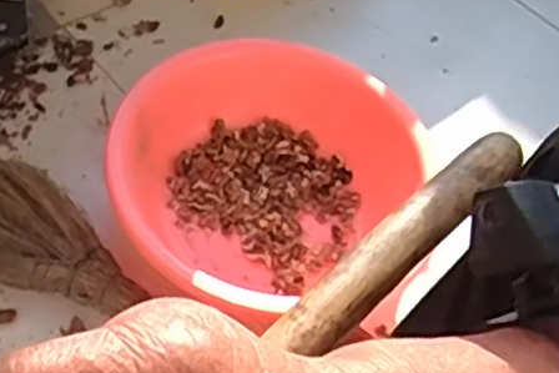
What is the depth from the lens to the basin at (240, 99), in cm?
86.2
